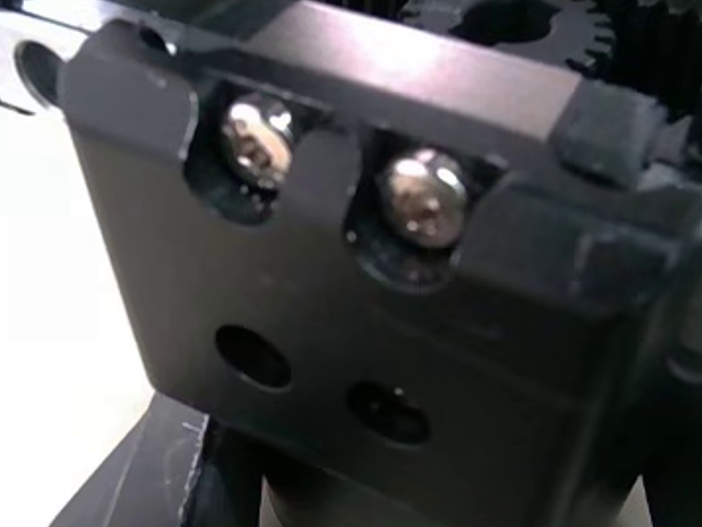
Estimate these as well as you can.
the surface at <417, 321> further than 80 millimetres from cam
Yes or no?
No
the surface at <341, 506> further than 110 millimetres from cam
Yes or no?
No
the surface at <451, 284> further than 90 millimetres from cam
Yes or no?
No
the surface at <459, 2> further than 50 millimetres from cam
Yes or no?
Yes
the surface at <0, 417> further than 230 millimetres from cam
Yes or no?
No
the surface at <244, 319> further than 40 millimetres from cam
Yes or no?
Yes
